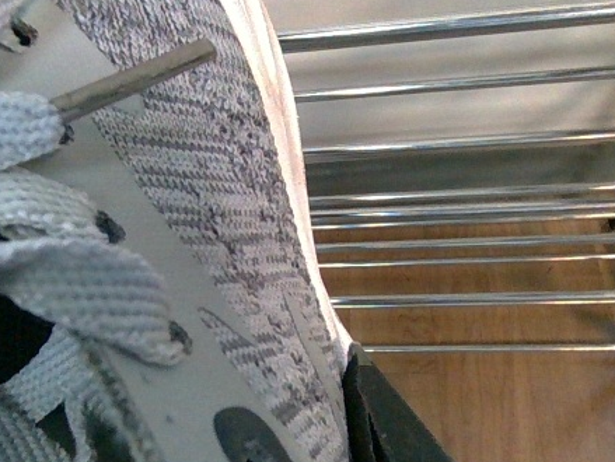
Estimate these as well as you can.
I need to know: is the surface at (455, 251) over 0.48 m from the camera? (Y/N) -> Y.
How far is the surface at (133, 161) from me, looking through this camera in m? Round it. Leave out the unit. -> 0.07
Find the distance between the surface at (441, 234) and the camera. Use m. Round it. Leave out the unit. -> 0.69
